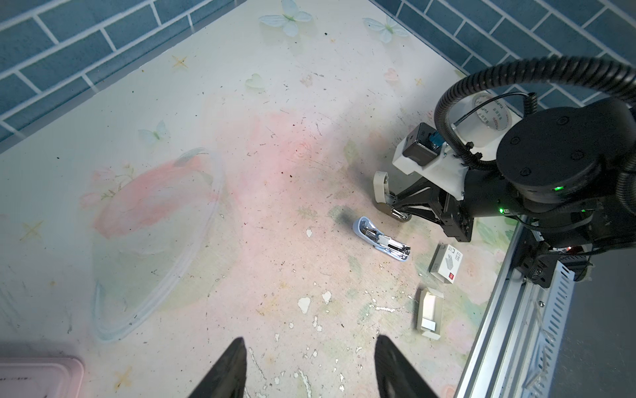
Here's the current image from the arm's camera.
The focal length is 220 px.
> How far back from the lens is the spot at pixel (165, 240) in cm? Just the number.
32
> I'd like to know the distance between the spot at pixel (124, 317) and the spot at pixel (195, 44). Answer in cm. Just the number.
45
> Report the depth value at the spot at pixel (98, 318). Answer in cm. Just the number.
28
